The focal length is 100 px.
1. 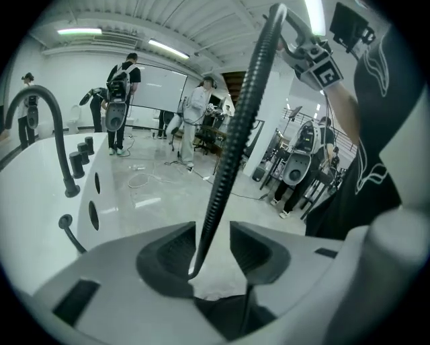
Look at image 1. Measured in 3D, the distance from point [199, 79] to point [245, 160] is 3.67m.
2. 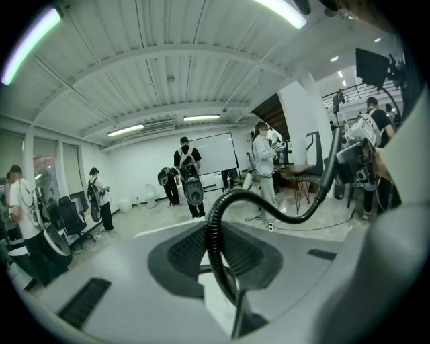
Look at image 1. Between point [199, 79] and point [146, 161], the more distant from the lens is point [199, 79].
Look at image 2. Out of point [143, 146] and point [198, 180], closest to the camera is point [198, 180].
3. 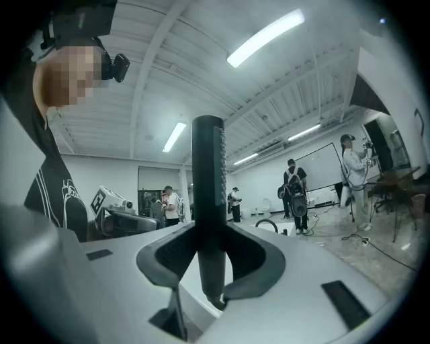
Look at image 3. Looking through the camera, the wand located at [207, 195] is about 0.08m away.
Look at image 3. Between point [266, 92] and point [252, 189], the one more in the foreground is point [266, 92].
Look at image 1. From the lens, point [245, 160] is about 2.42m away.
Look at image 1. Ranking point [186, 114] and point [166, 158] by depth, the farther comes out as point [166, 158].
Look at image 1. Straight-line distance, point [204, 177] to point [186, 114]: 1.05m.
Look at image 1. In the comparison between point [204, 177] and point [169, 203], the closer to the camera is point [169, 203].
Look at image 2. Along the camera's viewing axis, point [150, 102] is 1.95m out.
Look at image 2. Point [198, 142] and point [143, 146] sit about 2.57m from each other.
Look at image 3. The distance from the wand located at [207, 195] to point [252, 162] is 4.98m.
